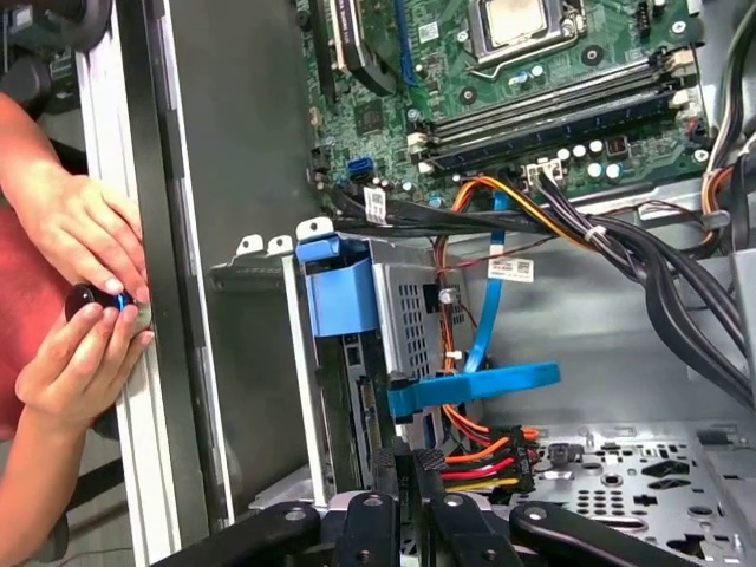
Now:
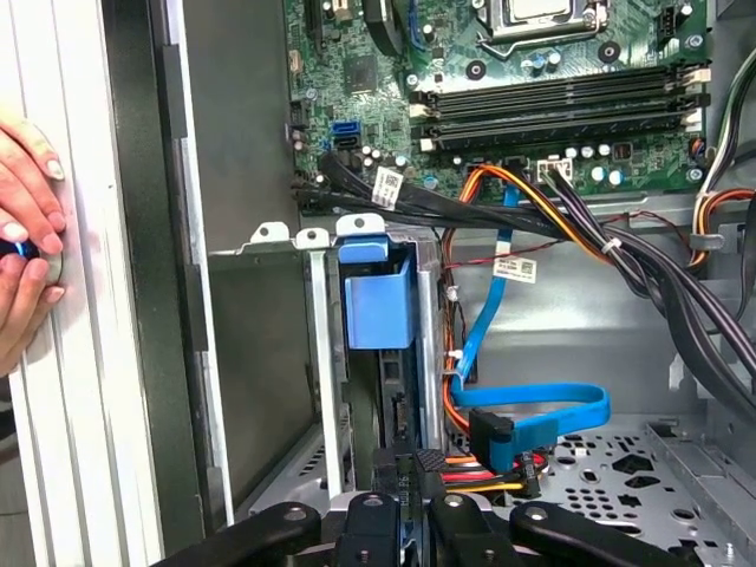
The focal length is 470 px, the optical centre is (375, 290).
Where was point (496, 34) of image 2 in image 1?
[481, 60]
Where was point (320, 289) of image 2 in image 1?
[291, 288]
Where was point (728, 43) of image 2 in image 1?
[720, 22]
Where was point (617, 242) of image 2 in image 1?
[600, 229]
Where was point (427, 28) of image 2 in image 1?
[418, 67]
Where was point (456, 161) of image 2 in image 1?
[455, 178]
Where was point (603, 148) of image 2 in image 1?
[594, 144]
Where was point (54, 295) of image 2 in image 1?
[146, 337]
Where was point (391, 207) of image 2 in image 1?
[384, 223]
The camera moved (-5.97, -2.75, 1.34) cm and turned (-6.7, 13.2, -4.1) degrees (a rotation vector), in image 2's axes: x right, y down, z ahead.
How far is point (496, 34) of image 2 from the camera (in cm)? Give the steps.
Match in image 1: (481, 60)
Lens distortion: small
Corrected for the turn = (481, 60) rotated by (6.7, -13.2, 4.1) degrees = (393, 0)
Parallax in x = 393 - 496 = -103 px
Pixels from centre = 393 - 375 = 18 px
Depth = (focal length * move right - pixels from centre * move ahead) / parallax = (470 * (-5.97) - 18 * 1.34) / (-103) = (-2805.9 - 24.12) / (-103) = -2830.02 / (-103) = 27.5 cm
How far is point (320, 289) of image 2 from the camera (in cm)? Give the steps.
Match in image 1: (291, 288)
Lens distortion: small
Corrected for the turn = (291, 288) rotated by (6.7, -13.2, 4.1) degrees = (173, 220)
Parallax in x = 173 - 320 = -147 px
Pixels from centre = 173 - 375 = -202 px
Depth = (focal length * move right - pixels from centre * move ahead) / parallax = (470 * (-5.97) - (-202) * 1.34) / (-147) = (-2805.9 - (-270.68)) / (-147) = -2535.22 / (-147) = 17.2 cm
